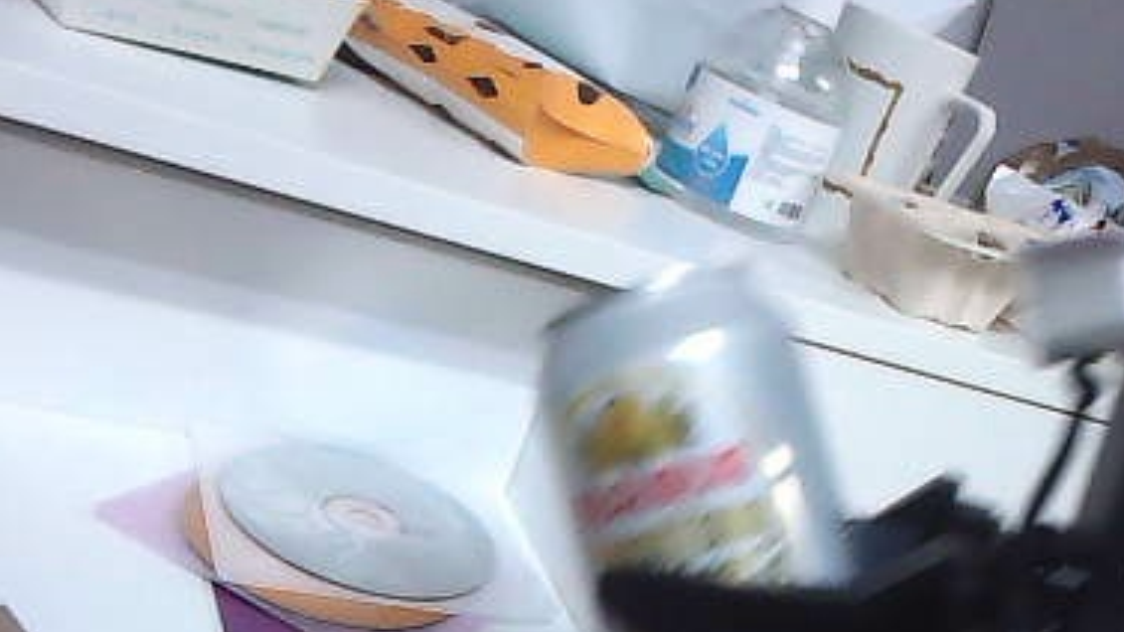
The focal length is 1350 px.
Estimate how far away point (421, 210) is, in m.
0.520
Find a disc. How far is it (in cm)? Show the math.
Position in the image: (368, 526)
Opposite edges: (234, 460), (482, 584)
Span in pixels = √((482 − 234)² + (584 − 460)²) = 277 px
True span ≈ 11.4 cm
Distance = focal length × true span ÷ span in pixels = 1350 × 11.4 ÷ 277 = 55.6 cm
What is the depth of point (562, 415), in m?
0.305
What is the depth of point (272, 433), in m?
0.587
